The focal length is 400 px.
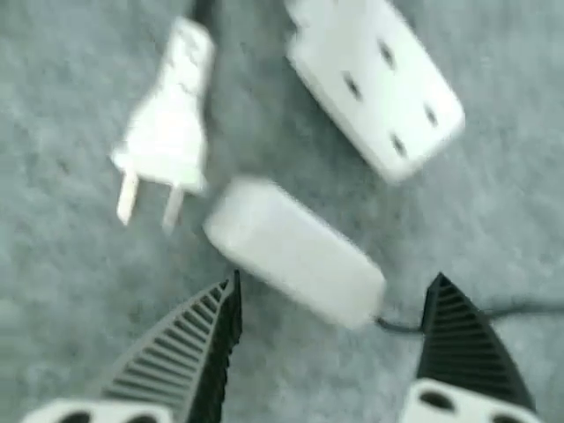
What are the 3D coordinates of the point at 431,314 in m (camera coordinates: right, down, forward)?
(0.039, 0.026, 0.102)

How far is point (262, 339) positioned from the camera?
0.130 meters

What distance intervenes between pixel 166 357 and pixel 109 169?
0.052 m

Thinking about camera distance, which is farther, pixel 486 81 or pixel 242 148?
pixel 486 81

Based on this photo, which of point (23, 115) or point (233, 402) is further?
point (233, 402)

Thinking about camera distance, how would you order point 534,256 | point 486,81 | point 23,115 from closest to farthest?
1. point 23,115
2. point 486,81
3. point 534,256

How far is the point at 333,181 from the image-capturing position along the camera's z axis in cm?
13.1

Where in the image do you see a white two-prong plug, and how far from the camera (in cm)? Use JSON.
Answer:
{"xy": [165, 142], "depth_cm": 10.7}

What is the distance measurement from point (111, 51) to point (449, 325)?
0.360 ft

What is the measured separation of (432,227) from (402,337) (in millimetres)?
43

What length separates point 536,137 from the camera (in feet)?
0.524

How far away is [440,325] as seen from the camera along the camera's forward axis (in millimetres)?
97

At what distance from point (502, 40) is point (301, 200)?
98mm

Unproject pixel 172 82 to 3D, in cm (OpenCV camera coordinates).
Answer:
(-2.9, -3.4, 10.5)

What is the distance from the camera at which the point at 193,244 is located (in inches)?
4.62

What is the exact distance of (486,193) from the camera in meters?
0.155

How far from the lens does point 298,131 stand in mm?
124

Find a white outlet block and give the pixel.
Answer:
[295, 251]

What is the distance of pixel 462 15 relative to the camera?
0.458ft
